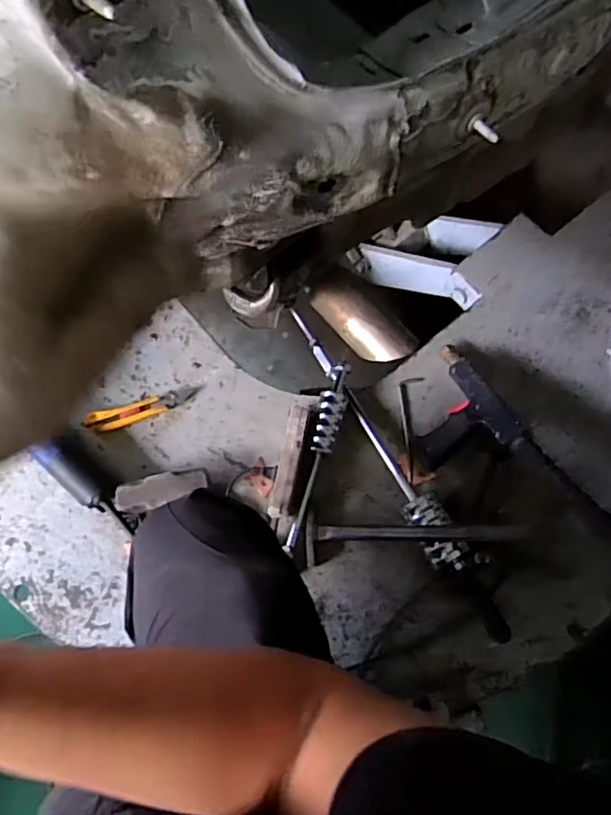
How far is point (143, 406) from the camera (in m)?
0.94
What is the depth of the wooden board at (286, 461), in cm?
90.1
